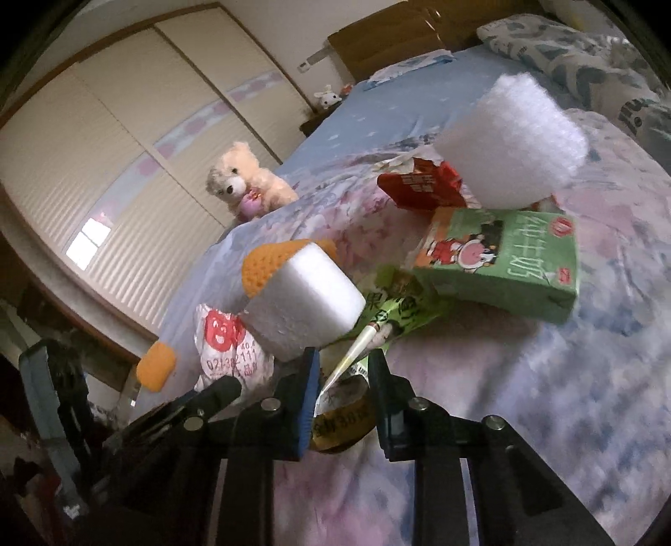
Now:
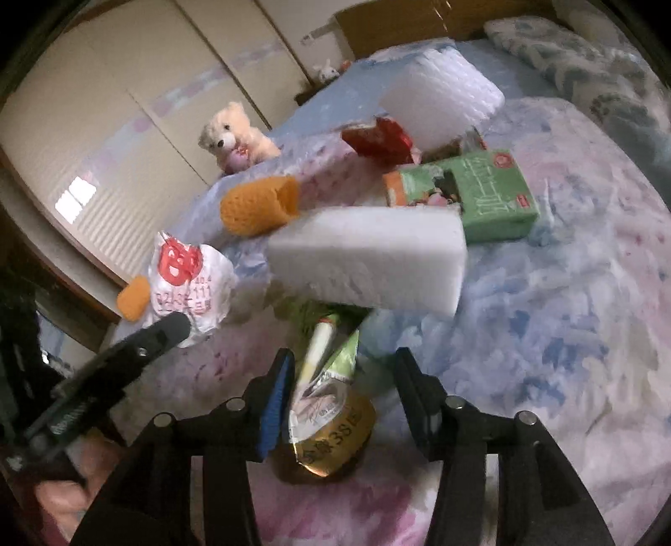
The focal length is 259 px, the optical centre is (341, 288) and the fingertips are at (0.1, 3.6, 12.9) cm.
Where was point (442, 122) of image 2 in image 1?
[519, 178]
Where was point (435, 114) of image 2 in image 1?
[510, 168]
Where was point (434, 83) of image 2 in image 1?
[509, 126]
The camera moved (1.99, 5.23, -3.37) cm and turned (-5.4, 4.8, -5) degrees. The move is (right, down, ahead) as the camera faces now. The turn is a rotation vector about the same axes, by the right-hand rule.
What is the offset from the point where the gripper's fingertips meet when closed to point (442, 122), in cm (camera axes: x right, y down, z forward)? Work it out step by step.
Same point in image 1: (519, 178)
Lens distortion: too large to triangulate
Estimated depth: about 12.8 cm
Right of the camera: about 6.3 cm
Down from the camera: about -10.3 cm
From the fingertips = (right, down, depth) - fingertips = (6.3, -10.3, 12.8) - (0.1, 3.6, 12.9) = (6.2, -13.9, -0.1) cm
Between the fingers? no
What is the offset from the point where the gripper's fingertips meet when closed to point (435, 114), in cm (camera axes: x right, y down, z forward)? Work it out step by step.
Same point in image 1: (510, 168)
Lens distortion: too large to triangulate
Estimated depth: about 12.5 cm
Right of the camera: about 5.7 cm
Down from the camera: about -10.6 cm
From the fingertips = (right, down, depth) - fingertips = (5.7, -10.6, 12.5) - (0.1, 3.6, 12.9) = (5.6, -14.2, -0.4) cm
Between the fingers? no
